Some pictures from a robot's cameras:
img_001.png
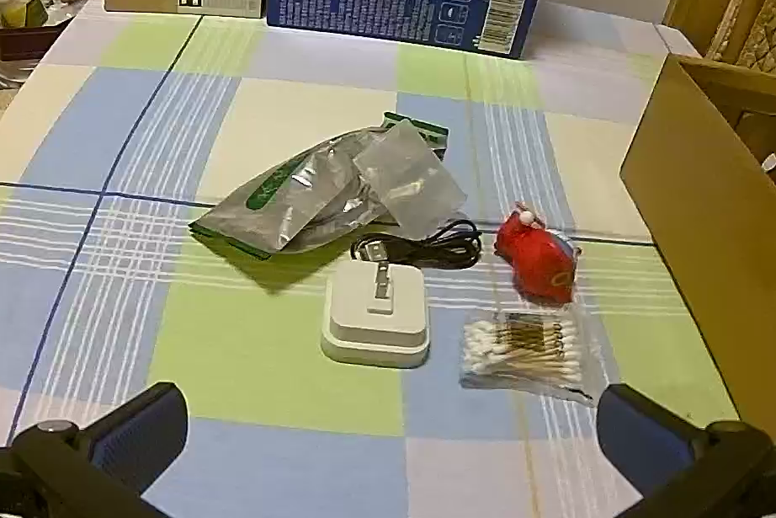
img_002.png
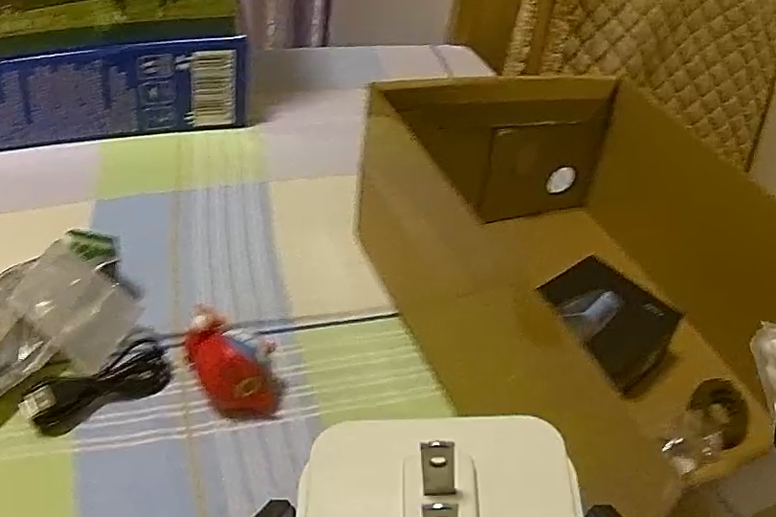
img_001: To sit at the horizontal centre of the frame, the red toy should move left.
